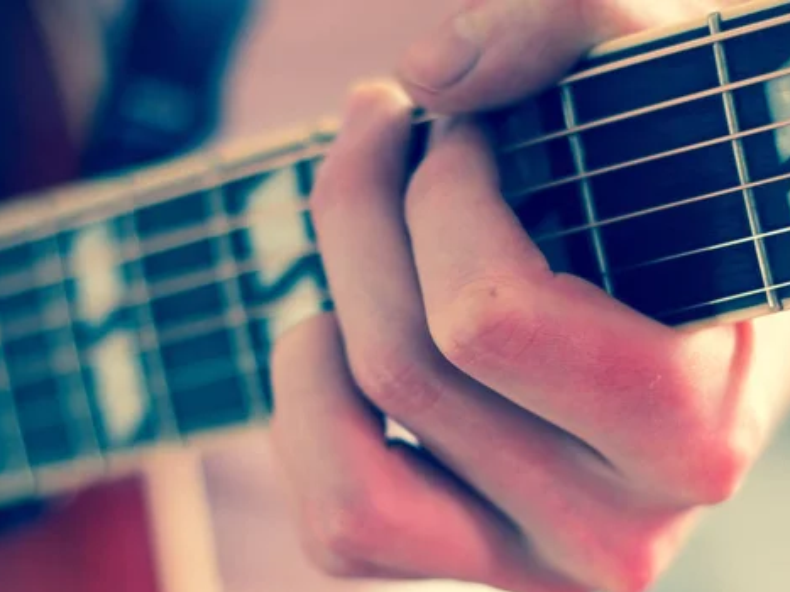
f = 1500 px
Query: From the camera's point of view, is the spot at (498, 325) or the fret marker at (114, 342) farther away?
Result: fret marker at (114, 342)
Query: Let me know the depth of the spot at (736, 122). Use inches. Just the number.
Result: 8.2
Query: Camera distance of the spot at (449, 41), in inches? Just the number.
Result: 8.3
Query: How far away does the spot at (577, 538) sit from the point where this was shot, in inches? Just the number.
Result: 9.3
